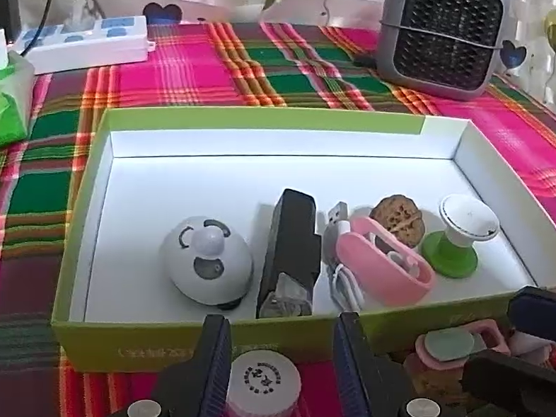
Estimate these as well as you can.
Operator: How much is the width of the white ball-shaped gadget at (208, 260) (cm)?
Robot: 4.2
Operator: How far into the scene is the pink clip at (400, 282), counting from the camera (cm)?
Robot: 18.5
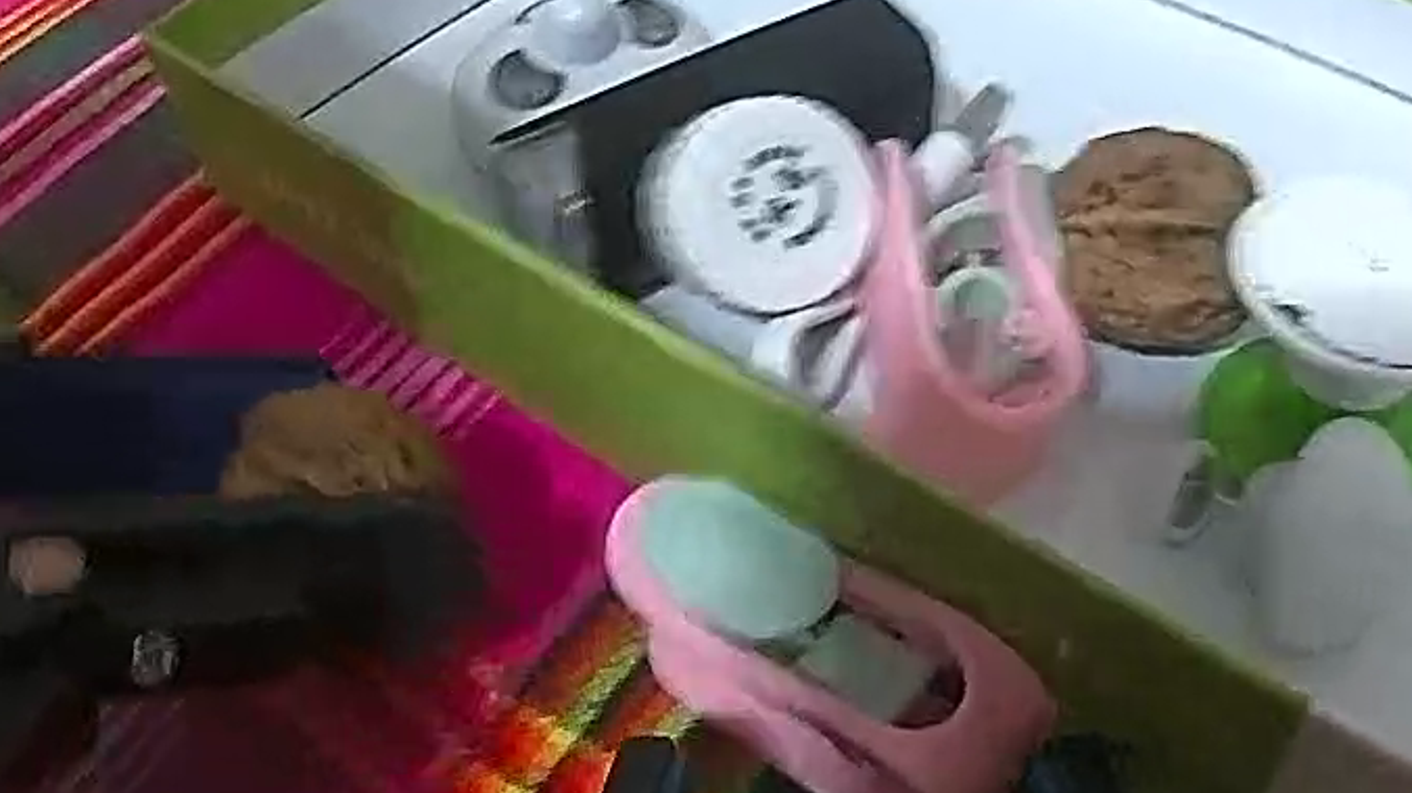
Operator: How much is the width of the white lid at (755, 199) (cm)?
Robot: 2.9
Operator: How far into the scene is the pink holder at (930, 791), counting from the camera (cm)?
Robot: 11.8
